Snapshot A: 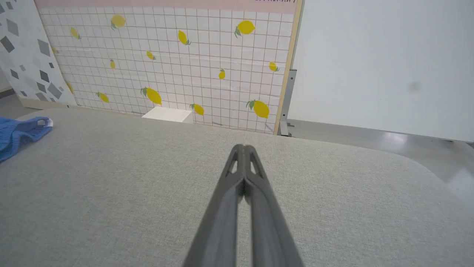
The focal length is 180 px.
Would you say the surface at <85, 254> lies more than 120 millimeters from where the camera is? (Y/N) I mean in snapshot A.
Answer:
Y
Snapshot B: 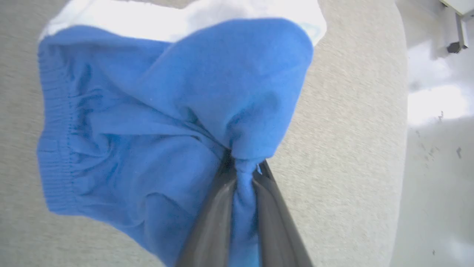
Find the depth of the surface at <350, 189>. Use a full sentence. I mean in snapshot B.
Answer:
The depth at the surface at <350, 189> is 172 millimeters.
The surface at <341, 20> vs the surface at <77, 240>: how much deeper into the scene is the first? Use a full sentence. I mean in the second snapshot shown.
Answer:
The depth gap between the surface at <77, 240> and the farther surface at <341, 20> is 89 millimeters.
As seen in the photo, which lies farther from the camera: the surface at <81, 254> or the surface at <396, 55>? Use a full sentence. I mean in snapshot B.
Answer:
Between the surface at <81, 254> and the surface at <396, 55>, the object deeper in the scene is the surface at <396, 55>.
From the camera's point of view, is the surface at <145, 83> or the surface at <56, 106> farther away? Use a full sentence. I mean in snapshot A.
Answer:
Between the surface at <56, 106> and the surface at <145, 83>, the more distant from the lens is the surface at <56, 106>.
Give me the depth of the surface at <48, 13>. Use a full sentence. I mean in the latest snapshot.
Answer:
From where the picture was taken, the surface at <48, 13> is about 125 millimeters away.
